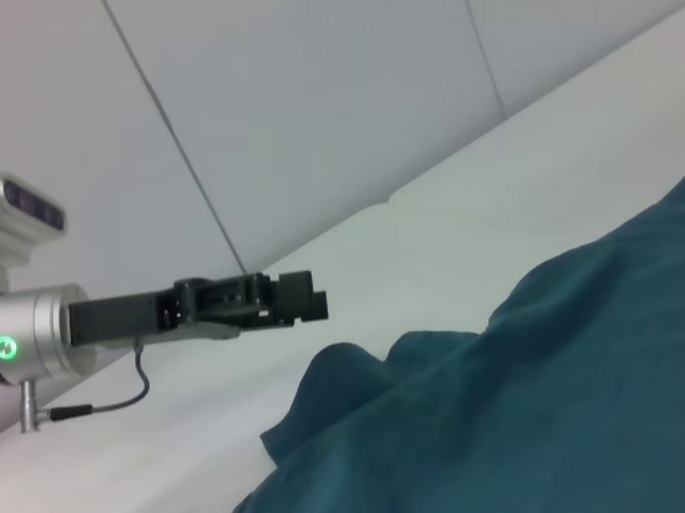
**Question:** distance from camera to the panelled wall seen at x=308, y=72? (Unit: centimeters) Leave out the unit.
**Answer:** 88.9

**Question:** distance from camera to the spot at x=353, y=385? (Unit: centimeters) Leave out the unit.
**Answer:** 55.3

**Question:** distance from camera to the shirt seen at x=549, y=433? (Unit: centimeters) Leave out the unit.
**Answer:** 44.5

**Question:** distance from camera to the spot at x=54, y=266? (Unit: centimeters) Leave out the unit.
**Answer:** 81.7

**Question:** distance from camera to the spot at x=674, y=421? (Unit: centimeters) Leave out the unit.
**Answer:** 41.7

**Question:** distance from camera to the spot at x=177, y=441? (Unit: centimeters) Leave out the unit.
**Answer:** 63.2

